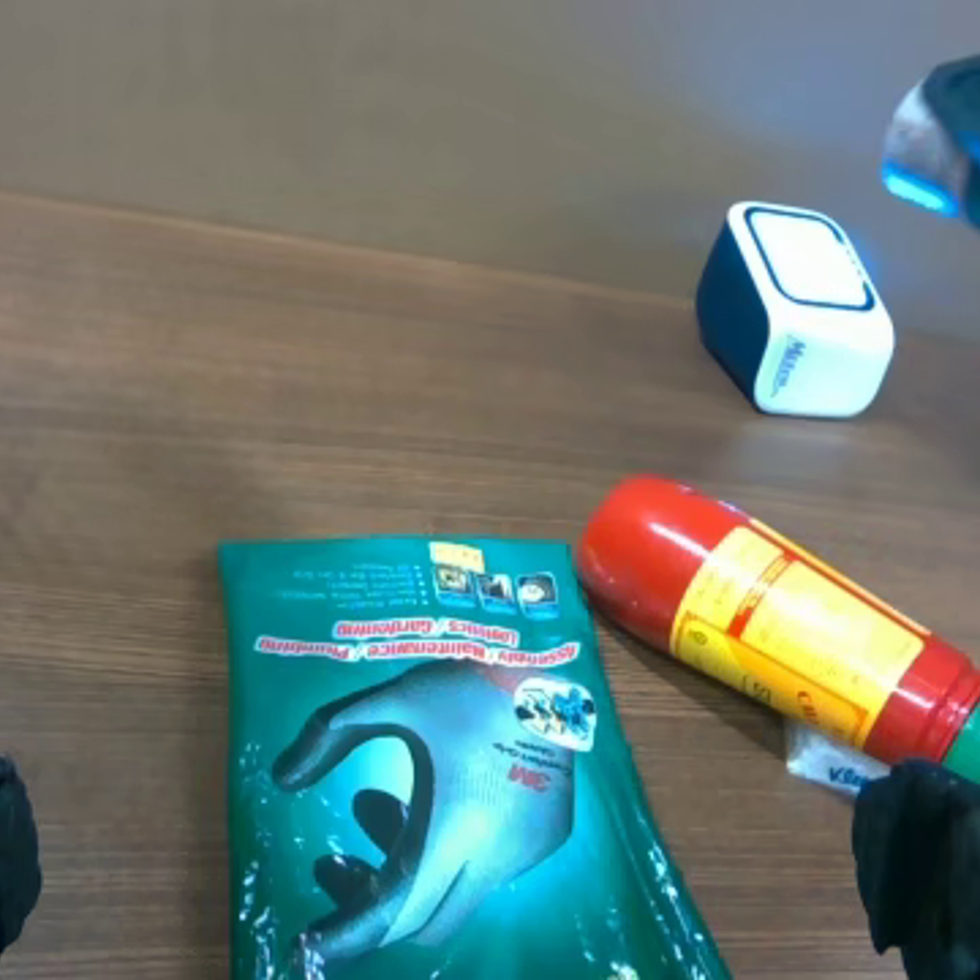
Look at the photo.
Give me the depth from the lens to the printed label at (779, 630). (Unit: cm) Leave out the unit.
29.7
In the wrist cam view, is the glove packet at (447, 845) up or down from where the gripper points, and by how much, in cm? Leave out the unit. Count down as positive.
12.4
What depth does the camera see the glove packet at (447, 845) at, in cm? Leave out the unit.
24.6
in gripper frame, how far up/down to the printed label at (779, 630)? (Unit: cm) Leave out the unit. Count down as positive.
10.0
